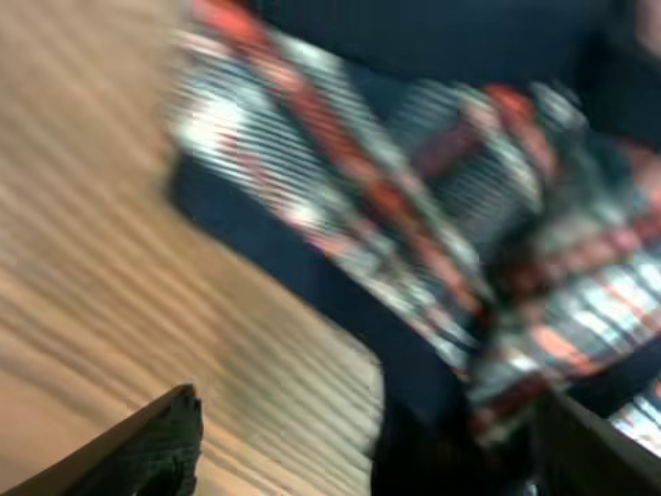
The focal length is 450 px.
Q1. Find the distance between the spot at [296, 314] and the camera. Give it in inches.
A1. About 5.9 in from the camera.

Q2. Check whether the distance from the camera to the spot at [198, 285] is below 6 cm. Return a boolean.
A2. false

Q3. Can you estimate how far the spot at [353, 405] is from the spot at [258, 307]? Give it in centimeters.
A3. They're about 5.7 cm apart.

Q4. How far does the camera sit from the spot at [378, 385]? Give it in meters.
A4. Around 0.167 m.

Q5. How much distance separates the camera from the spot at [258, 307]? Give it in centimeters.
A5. That's 15.0 cm.

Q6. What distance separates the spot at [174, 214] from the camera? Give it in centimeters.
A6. The camera is 13.4 cm from the spot at [174, 214].

